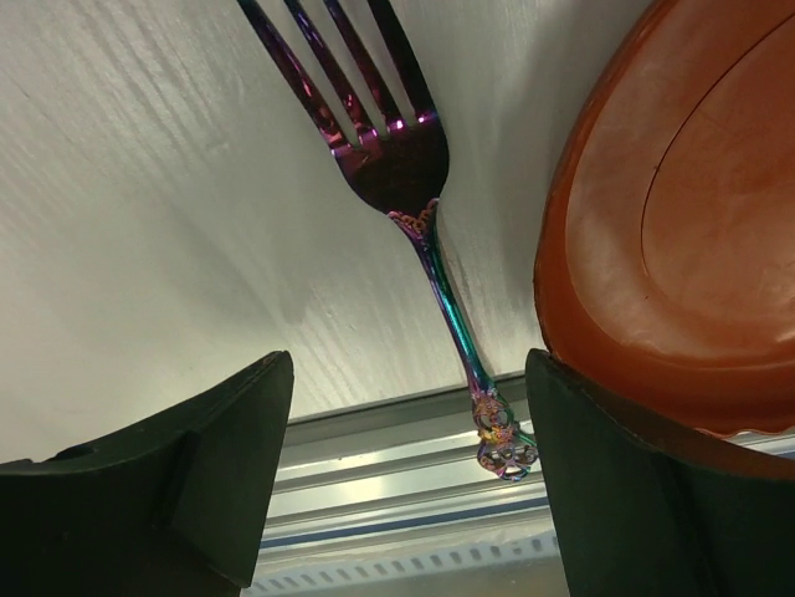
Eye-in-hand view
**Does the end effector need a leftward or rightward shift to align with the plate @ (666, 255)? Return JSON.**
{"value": "right"}

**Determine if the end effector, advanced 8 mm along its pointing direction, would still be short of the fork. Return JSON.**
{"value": true}

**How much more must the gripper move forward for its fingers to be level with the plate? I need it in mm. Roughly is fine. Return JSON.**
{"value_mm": 18}

